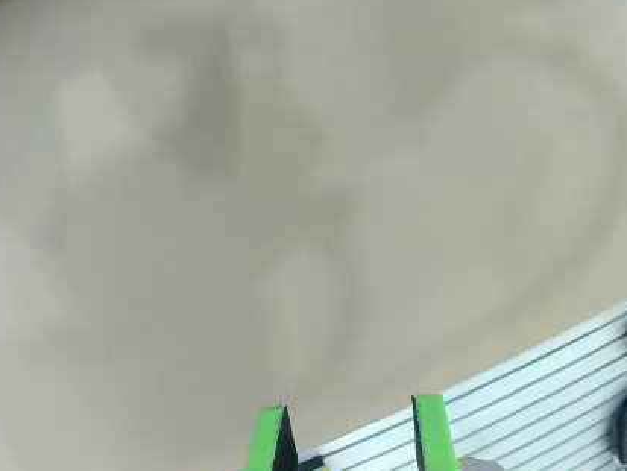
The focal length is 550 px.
Say the depth of the point at (536, 88). [millimeters] Roughly is fine. 360 mm
How much distance separates the camera from the point at (93, 290)? [millimeters] Roughly is fine. 340 mm
Looking at this photo, what's the depth of the point at (431, 259)? [millimeters] Roughly is fine. 379 mm
What's the depth of the point at (266, 269) in this frame? [millimeters] Roughly is fine. 359 mm
From this vantage point, how far off is the point at (108, 436)? [millimeters] Roughly is fine. 369 mm
How far away does the point at (413, 161) sit from the point where this was shot? [millimeters] Roughly is fine. 358 mm
What's the z-distance of the point at (96, 274) from the camera? [millimeters] Roughly is fine. 338 mm
